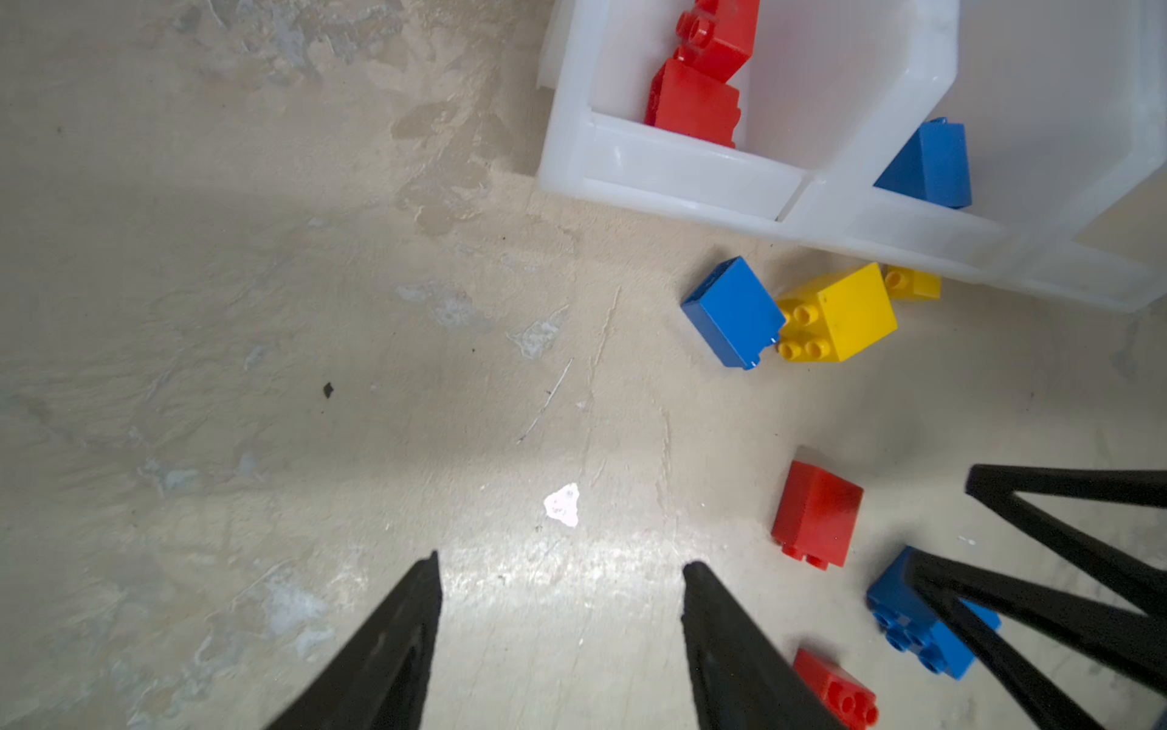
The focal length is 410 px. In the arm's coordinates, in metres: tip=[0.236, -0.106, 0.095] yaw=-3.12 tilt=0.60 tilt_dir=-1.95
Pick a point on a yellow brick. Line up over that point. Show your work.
Yellow brick: at (836, 310)
Where the gripper would land: (509, 496)
Gap right in the image ≈ 0.143 m
Gap up in the image ≈ 0.076 m
Image right, in the arm's axes = (cos(yaw), sin(yaw)) = (cos(-3.12), sin(-3.12)) = (-1.000, -0.022)
Image up, in the arm's axes = (-sin(yaw), cos(yaw)) = (0.022, -1.000)
Move = gap right * image right + gap up * image up = 0.143 * (-1.000, -0.022) + 0.076 * (0.022, -1.000) = (-0.141, -0.079) m
Goal = tip + move = (0.236, -0.106) + (-0.141, -0.079) = (0.095, -0.185) m
Distance to move = sqrt((-0.141)^2 + (-0.079)^2) = 0.162 m
Lined up before moving (within 0.02 m)? 0.162 >= 0.02, so no
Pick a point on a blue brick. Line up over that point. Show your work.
Blue brick: at (731, 310)
Where the gripper would land: (509, 496)
Gap right in the image ≈ 0.100 m
Gap up in the image ≈ 0.077 m
Image right, in the arm's axes = (cos(yaw), sin(yaw)) = (cos(-3.12), sin(-3.12)) = (-1.000, -0.022)
Image up, in the arm's axes = (-sin(yaw), cos(yaw)) = (0.022, -1.000)
Move = gap right * image right + gap up * image up = 0.100 * (-1.000, -0.022) + 0.077 * (0.022, -1.000) = (-0.098, -0.079) m
Goal = tip + move = (0.236, -0.106) + (-0.098, -0.079) = (0.138, -0.185) m
Distance to move = sqrt((-0.098)^2 + (-0.079)^2) = 0.126 m
Lined up before moving (within 0.02 m)? 0.126 >= 0.02, so no
